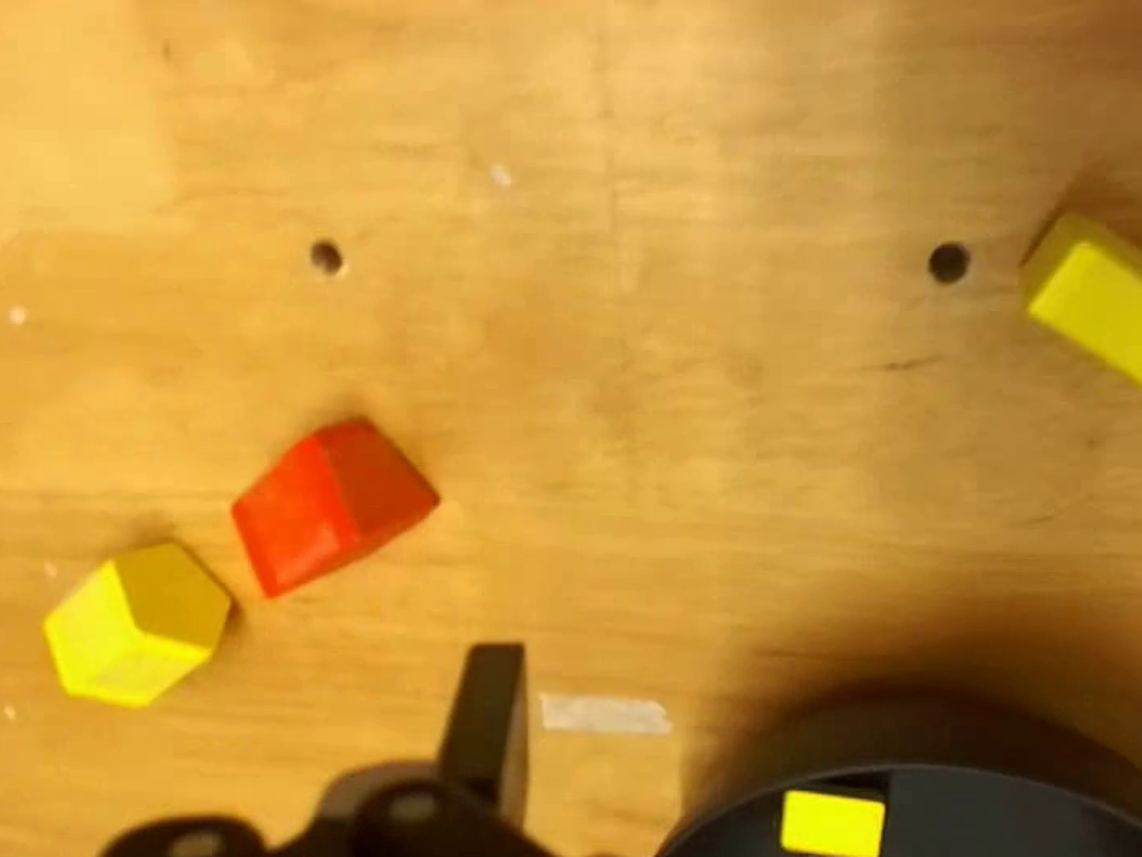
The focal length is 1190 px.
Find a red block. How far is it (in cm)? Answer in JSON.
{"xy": [331, 506], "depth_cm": 31.1}
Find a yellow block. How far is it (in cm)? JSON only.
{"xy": [136, 626], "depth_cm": 34.5}
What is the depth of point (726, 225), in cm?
28.6
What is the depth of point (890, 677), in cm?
33.8
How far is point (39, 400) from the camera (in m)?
0.36
